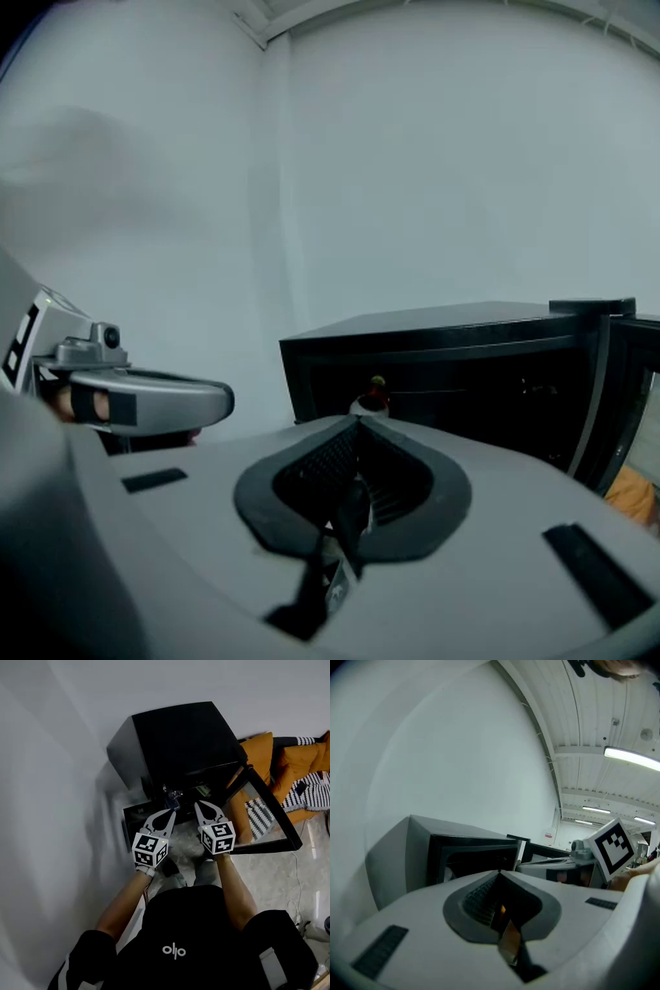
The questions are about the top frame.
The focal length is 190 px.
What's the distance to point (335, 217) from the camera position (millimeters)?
approx. 529 millimeters

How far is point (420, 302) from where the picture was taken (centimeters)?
approx. 47.5 centimeters

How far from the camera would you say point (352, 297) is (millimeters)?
approx. 553 millimeters

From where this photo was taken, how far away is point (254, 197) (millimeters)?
approx. 583 millimeters

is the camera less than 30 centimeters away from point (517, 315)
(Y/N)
Y

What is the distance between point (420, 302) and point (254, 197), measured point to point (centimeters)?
approx. 64.1 centimeters

